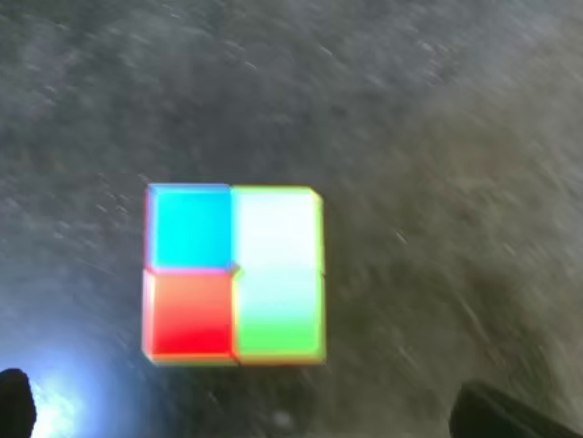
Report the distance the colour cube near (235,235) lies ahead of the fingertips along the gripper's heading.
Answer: 48 millimetres.
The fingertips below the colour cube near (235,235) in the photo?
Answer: Yes.
